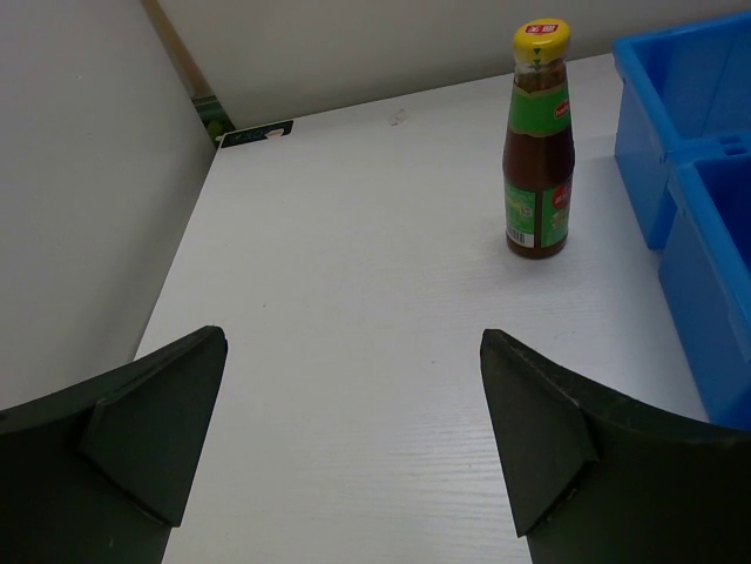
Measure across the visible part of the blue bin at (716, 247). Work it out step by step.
Actual size ≈ 15.8 cm
Edge pixels: (705, 160), (705, 405)
Size in the image = 405 − 160 = 245 px
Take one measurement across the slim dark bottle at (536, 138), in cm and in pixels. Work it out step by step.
Actual size ≈ 4.5 cm
Edge pixels: (506, 138), (572, 138)
Size in the image = 572 − 506 = 66 px
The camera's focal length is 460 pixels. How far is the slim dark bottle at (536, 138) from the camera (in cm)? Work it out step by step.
Distance = focal length × actual size / size in the image = 460 × 4.5 / 66 = 31.4 cm
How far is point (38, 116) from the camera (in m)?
0.434
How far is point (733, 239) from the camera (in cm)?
33.3
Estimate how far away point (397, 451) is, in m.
0.340
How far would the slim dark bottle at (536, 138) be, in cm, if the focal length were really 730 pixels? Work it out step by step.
Distance = focal length × actual size / size in the image = 730 × 4.5 / 66 = 49.8 cm
